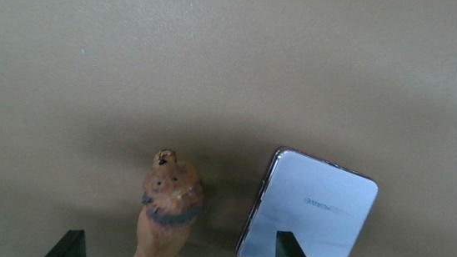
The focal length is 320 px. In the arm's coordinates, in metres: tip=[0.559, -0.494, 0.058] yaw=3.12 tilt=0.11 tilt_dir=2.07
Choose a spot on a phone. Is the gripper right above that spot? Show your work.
Phone: at (311, 198)
Where the gripper would land: (181, 222)
Offset right in the picture ≈ 0.086 m
Offset up in the picture ≈ -0.005 m (measured in the arm's xy plane; from this camera angle, the point appears above the landing spot)
Picture right, in the arm's axes = (cos(yaw), sin(yaw)) = (cos(3.12), sin(3.12)) = (-1.000, 0.022)
Picture up, in the arm's axes = (-sin(yaw), cos(yaw)) = (-0.022, -1.000)
Move = offset right * picture right + offset up * picture up = 0.086 * (-1.000, 0.022) + (-0.005) * (-0.022, -1.000) = (-0.086, 0.007) m
Target = tip + move = (0.559, -0.494) + (-0.086, 0.007) = (0.473, -0.487) m
Distance to move = sqrt((-0.086)^2 + 0.007^2) = 0.086 m
Lined up (within 0.02 m)? 0.086 >= 0.02, so no
